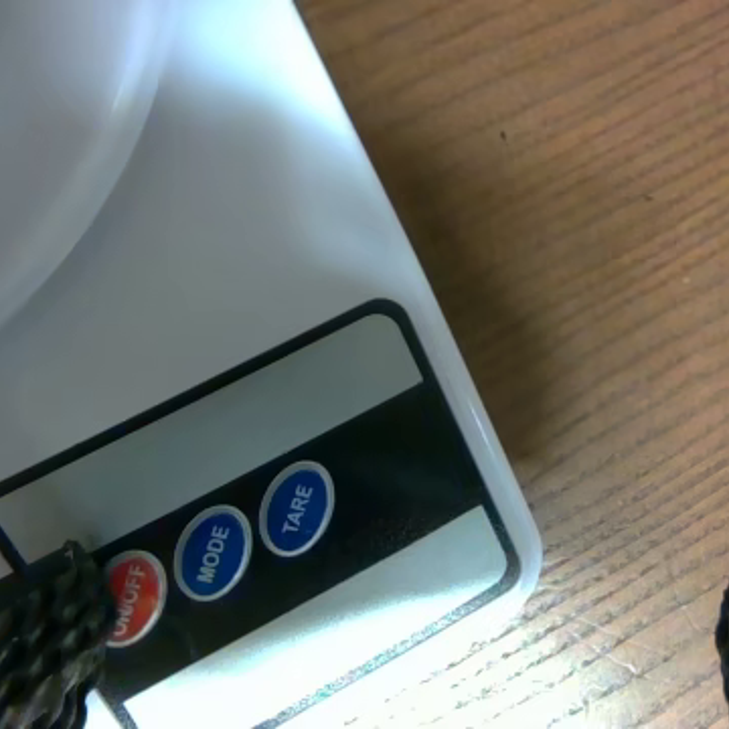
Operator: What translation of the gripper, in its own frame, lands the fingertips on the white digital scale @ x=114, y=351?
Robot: 1.7 inches left, 1.3 inches up, 0.5 inches forward
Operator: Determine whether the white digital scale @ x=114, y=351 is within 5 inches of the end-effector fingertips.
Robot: yep
